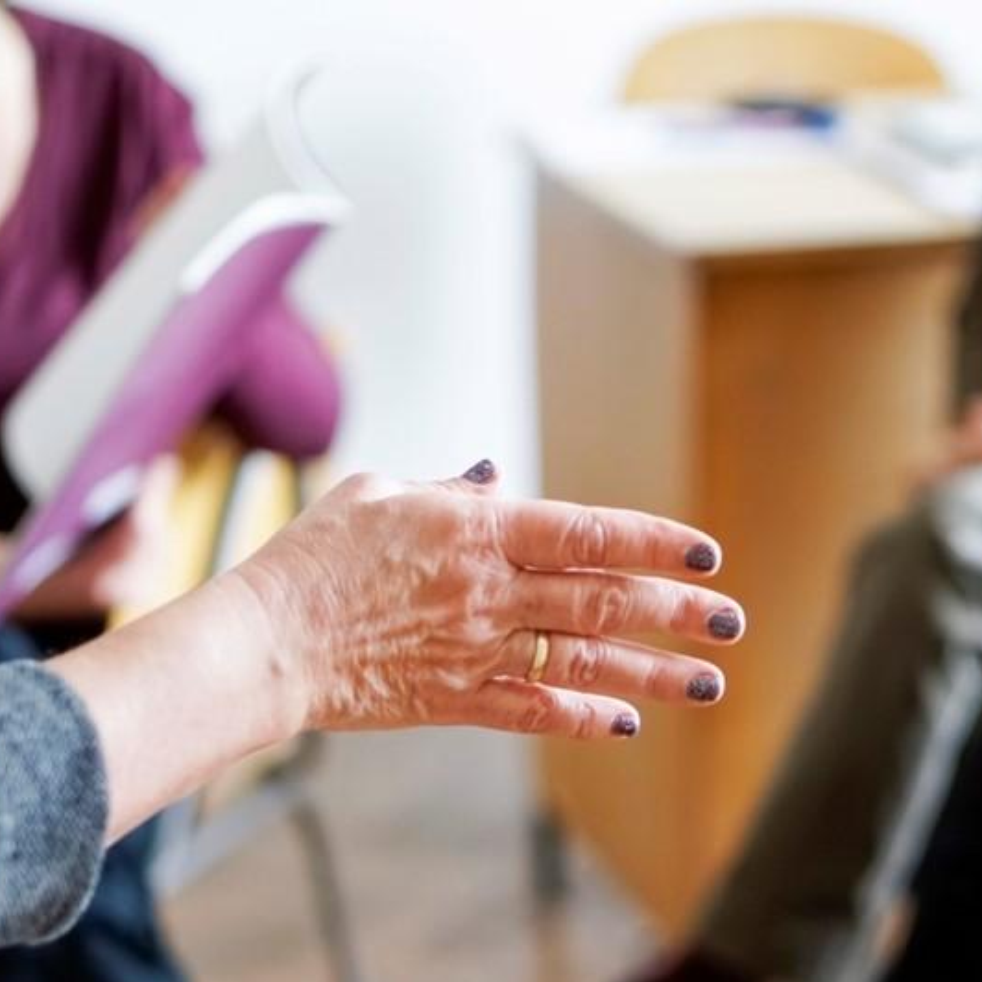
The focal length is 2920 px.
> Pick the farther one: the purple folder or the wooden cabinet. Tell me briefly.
The wooden cabinet is farther.
